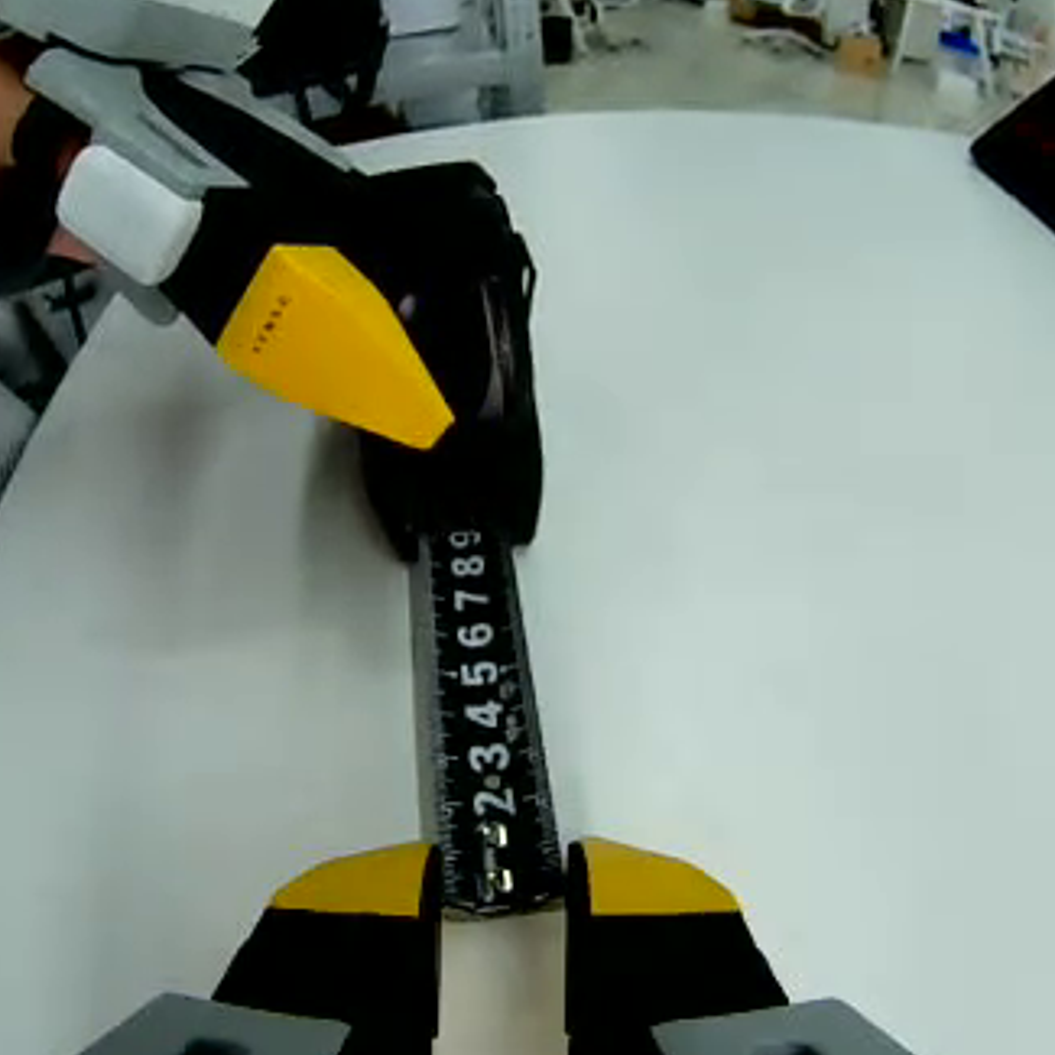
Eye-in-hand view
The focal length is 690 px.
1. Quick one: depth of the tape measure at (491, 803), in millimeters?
About 118 mm.
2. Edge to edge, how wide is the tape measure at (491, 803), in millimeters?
I'd put it at 21 mm.
